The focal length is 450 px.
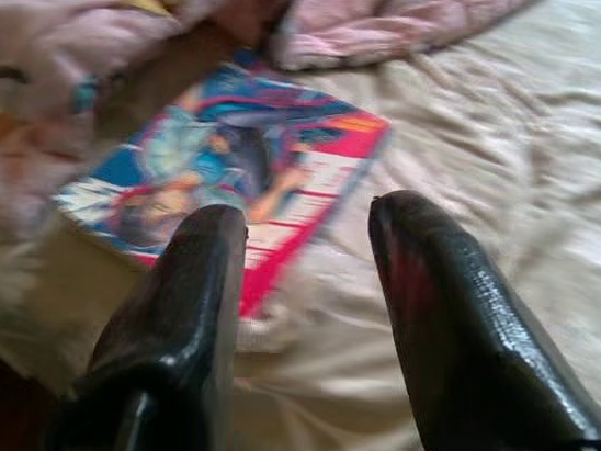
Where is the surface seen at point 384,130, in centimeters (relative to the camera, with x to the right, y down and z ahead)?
(6.9, -7.8, 36.6)

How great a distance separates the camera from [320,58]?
41.2 centimetres

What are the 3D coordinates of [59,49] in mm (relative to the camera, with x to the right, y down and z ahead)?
(-151, -110, 279)

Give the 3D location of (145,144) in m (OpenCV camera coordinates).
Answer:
(-0.112, -0.058, 0.319)

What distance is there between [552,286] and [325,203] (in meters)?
0.164

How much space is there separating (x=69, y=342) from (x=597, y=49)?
0.597m

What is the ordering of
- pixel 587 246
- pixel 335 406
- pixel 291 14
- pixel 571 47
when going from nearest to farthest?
pixel 335 406 < pixel 587 246 < pixel 291 14 < pixel 571 47

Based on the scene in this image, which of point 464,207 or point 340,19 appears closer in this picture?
point 464,207

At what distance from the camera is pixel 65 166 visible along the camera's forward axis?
310mm

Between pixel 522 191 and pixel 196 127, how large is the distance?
26.2 cm

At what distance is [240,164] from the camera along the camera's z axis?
0.325 m

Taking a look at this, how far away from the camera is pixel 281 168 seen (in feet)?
1.071

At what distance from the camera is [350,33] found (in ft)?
1.424

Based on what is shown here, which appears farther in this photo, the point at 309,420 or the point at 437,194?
the point at 437,194

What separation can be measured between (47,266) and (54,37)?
14.8 cm

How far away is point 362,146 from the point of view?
35.0cm

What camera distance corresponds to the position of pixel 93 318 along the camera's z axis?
0.281 meters

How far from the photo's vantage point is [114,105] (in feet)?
1.224

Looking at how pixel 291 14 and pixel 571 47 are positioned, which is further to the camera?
pixel 571 47

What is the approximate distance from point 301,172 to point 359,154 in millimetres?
52

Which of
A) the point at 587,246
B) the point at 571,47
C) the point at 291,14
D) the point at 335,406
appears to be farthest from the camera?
the point at 571,47

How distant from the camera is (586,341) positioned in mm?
272

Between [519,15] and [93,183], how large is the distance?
515 mm
